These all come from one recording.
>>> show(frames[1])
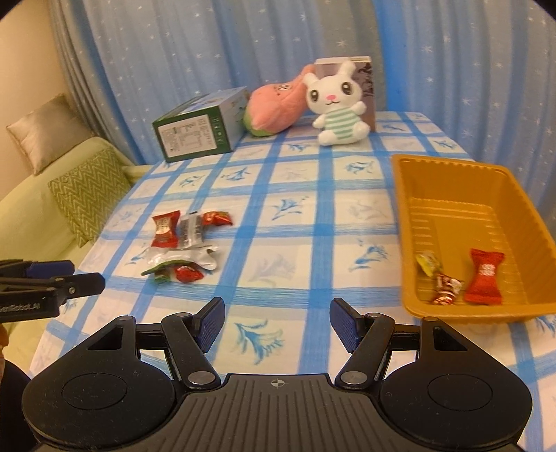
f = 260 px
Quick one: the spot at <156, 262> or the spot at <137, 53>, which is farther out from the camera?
the spot at <137, 53>
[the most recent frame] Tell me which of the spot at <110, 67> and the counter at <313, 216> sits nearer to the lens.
the counter at <313, 216>
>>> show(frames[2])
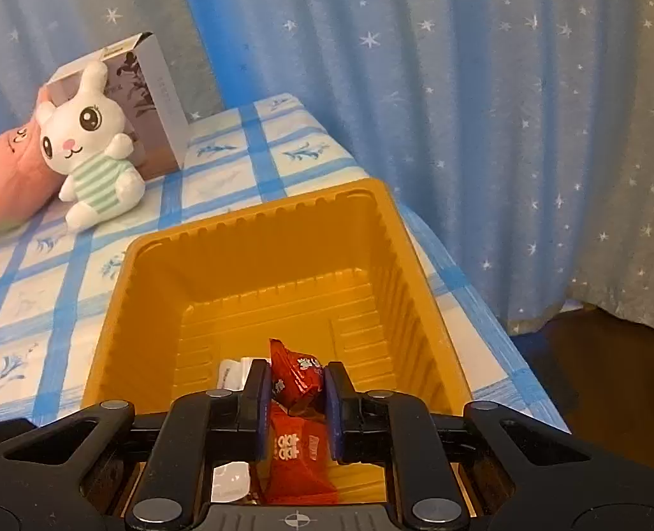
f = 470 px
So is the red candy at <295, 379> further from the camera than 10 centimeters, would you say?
yes
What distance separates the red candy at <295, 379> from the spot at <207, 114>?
74.6 centimeters
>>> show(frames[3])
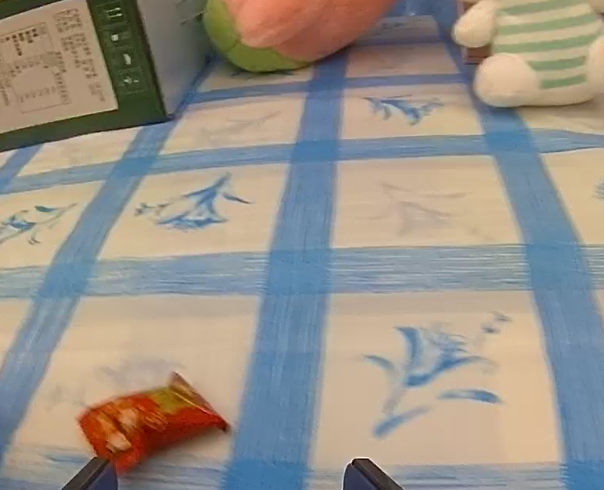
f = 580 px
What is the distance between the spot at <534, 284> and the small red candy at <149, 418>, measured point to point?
16.6 centimeters
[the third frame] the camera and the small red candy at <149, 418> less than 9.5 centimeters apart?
no
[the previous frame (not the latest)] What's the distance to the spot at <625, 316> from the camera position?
113.7 centimeters
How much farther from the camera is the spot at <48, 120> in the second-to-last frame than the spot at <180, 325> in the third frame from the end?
42.6 centimeters
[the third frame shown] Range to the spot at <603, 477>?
16.5 centimeters
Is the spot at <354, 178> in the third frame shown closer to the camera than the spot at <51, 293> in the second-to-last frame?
yes
